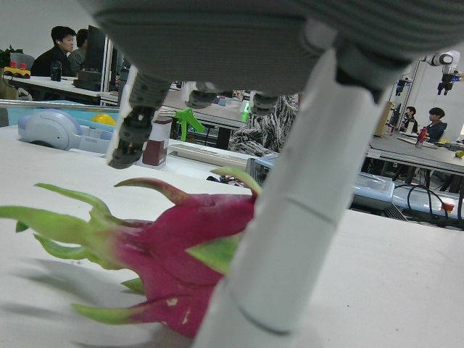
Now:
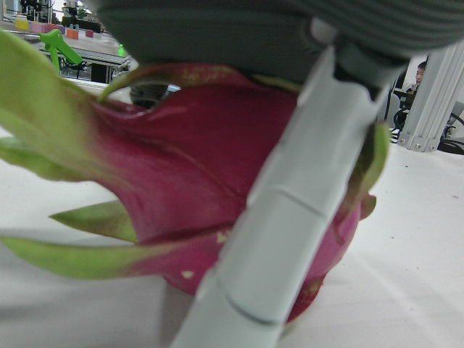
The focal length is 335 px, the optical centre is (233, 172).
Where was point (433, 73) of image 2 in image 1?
out of view
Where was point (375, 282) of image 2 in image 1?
out of view
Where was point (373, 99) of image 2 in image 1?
on the gripper
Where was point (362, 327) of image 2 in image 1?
out of view
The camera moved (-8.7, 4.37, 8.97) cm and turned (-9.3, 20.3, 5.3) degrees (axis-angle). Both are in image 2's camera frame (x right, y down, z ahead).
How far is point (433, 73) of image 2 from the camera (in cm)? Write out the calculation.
Match in image 1: out of view, so can't triangulate
Depth by eye ≈ 55.4 cm
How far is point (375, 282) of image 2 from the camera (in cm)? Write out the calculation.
Match in image 1: out of view, so can't triangulate
Depth by eye ≈ 19.0 cm
